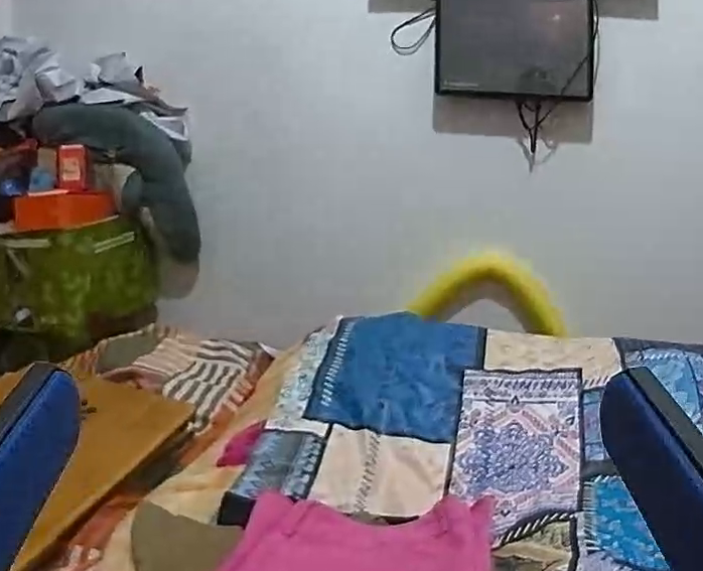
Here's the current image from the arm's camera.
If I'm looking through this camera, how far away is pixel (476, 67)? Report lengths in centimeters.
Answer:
145.1 centimeters
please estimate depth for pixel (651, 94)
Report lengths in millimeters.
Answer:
1407 millimeters
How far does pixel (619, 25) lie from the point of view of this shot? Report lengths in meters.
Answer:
1.381 meters
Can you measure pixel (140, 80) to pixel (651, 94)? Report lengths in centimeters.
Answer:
149.2 centimeters
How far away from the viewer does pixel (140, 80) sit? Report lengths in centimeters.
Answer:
179.2 centimeters
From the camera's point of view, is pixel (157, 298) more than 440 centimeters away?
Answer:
no
